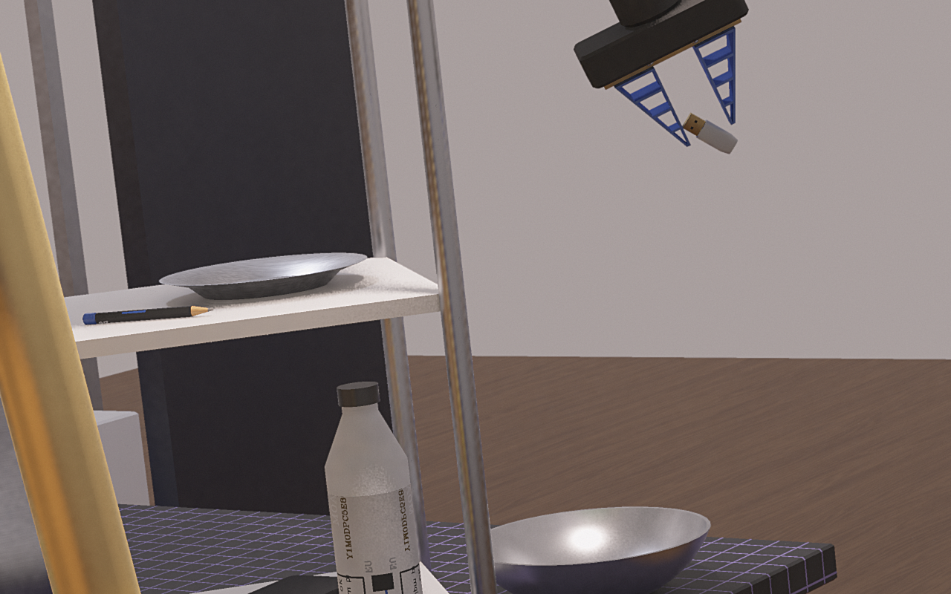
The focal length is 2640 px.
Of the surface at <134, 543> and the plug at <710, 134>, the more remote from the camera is the surface at <134, 543>.
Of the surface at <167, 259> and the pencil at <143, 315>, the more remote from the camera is the surface at <167, 259>.
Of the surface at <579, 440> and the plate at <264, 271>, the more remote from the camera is the surface at <579, 440>.
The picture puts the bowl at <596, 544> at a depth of 2.11 metres.
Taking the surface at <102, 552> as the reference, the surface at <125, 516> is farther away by 0.98 metres.
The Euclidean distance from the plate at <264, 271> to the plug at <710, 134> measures 0.40 metres.
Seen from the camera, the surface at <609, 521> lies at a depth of 2.12 metres.
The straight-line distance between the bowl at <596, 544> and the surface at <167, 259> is 2.04 metres.
